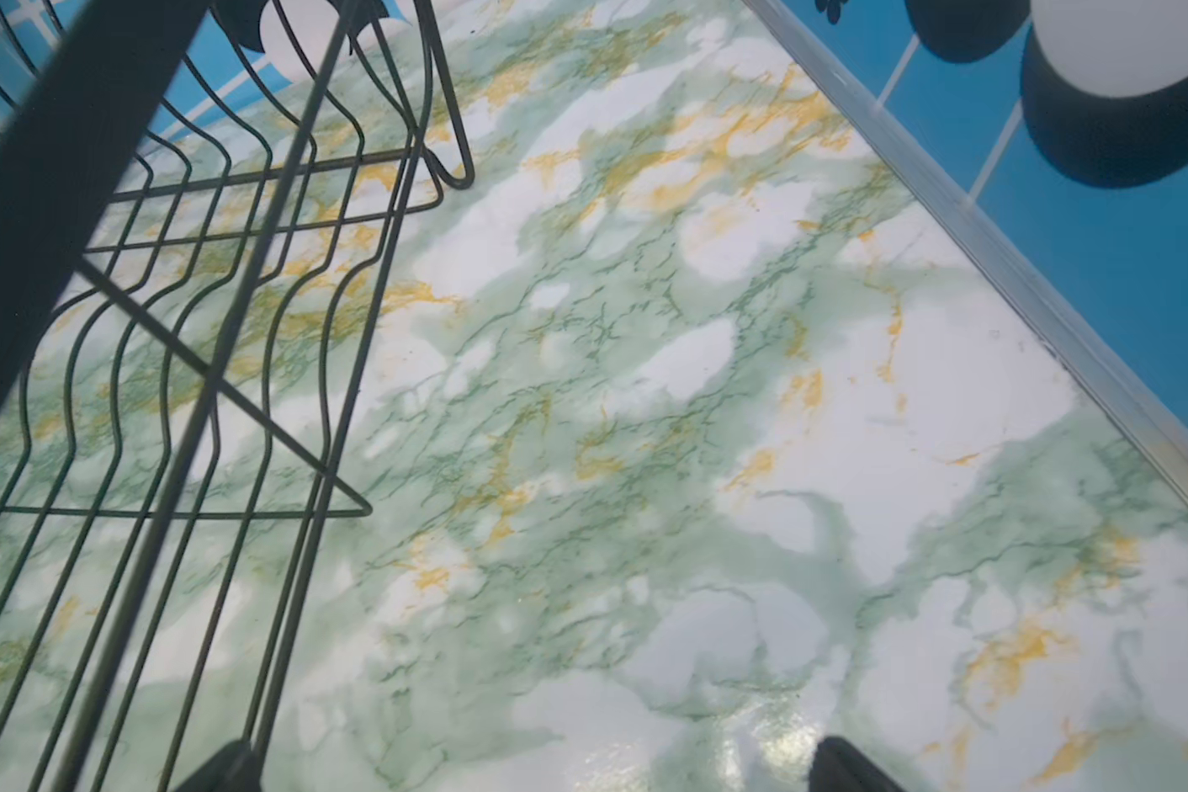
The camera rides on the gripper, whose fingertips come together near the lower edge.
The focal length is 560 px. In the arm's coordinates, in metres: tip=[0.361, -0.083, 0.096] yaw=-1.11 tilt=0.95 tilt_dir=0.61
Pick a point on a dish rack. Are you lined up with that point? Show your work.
Dish rack: at (41, 466)
Where the gripper would land if lowered straight down: (578, 769)
Error right in the image ≈ -0.249 m
Error up in the image ≈ 0.115 m
Image right, in the arm's axes = (cos(yaw), sin(yaw)) = (cos(-1.11), sin(-1.11)) = (0.445, -0.896)
Image up, in the arm's axes = (-sin(yaw), cos(yaw)) = (0.896, 0.445)
Move = error right × image right + error up × image up = -0.249 × (0.445, -0.896) + 0.115 × (0.896, 0.445) = (-0.008, 0.274) m
Target = tip + move = (0.361, -0.083) + (-0.008, 0.274) = (0.353, 0.191) m
Length of the move = √((-0.008)² + 0.274²) = 0.274 m
Lined up (within 0.02 m)? 0.274 ≥ 0.02, so no
